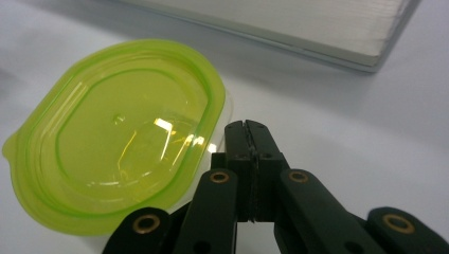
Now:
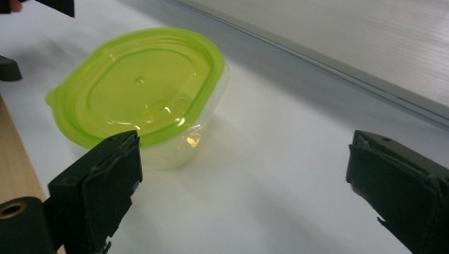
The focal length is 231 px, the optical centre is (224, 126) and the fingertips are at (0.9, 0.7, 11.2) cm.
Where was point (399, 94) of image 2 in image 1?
[305, 46]
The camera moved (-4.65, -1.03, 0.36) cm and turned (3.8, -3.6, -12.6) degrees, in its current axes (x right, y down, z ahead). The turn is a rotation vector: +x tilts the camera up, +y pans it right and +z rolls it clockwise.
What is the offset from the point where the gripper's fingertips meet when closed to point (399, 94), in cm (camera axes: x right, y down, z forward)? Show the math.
In image 1: (305, 46)
Lens distortion: small
Without the rotation = (305, 46) rotated by (-3.8, 3.6, 12.6) degrees = (334, 82)
Shift in x = 334 - 399 = -65 px
Pixels from centre = 334 - 224 = 110 px
Depth = (focal length * move right - pixels from centre * move ahead) / shift = (231 * (-4.65) - 110 * 0.36) / (-65) = (-1074.15 - 39.6) / (-65) = -1113.75 / (-65) = 17.1 cm
Right of the camera: about 13.2 cm
Down from the camera: about -2.4 cm
Offset = (right, down, depth) - fingertips = (13.2, -2.4, 17.1) - (0.9, 0.7, 11.2) = (12.3, -3.1, 5.9) cm
Between the fingers? no
